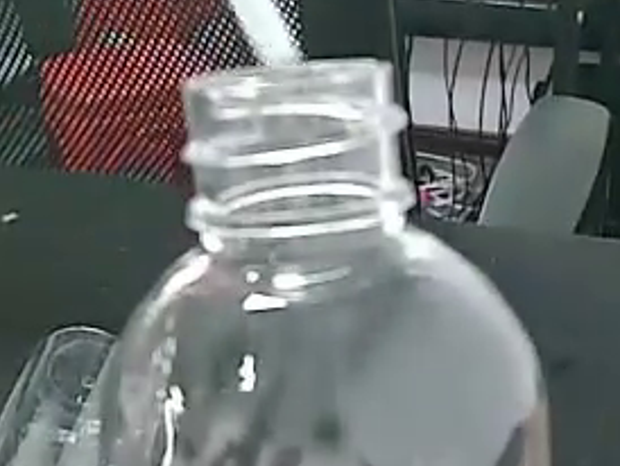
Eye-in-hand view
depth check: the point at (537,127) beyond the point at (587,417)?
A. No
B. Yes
B
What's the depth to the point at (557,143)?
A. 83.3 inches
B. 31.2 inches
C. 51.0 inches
B
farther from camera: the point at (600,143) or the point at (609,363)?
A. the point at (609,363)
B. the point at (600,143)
B
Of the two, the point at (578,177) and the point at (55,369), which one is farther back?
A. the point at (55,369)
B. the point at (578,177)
B
